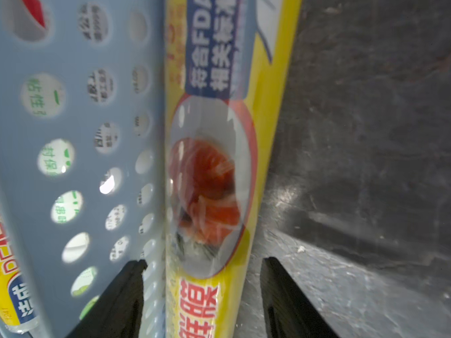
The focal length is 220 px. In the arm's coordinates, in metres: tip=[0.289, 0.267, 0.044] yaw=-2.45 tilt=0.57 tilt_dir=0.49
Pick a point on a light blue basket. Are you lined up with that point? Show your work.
Light blue basket: pixel (8, 133)
Where the gripper would land: (201, 278)
Error right in the picture ≈ -0.021 m
Error up in the picture ≈ 0.067 m
Picture right, in the arm's axes = (cos(yaw), sin(yaw)) = (cos(-2.45), sin(-2.45)) = (-0.770, -0.638)
Picture up, in the arm's axes = (-sin(yaw), cos(yaw)) = (0.638, -0.770)
Move = error right × picture right + error up × picture up = -0.021 × (-0.770, -0.638) + 0.067 × (0.638, -0.770) = (0.059, -0.038) m
Target = tip + move = (0.289, 0.267) + (0.059, -0.038) = (0.348, 0.229) m
Distance to move = √(0.059² + (-0.038)²) = 0.070 m
Lined up (within 0.02 m)? 0.070 ≥ 0.02, so no
